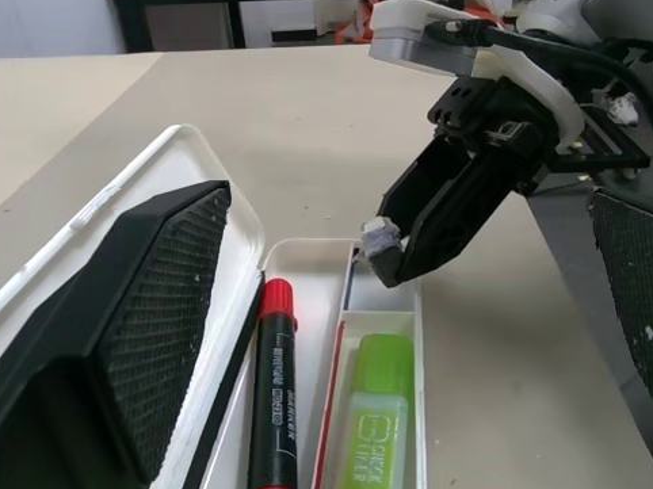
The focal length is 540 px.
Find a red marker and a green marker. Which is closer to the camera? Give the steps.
Red marker: at (272, 472), depth ≈ 18.9 cm
Green marker: at (378, 416), depth ≈ 21.5 cm
Depths: 18.9 < 21.5
Answer: red marker
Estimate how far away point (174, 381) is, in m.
0.07
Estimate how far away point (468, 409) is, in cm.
22.5
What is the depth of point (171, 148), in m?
0.25
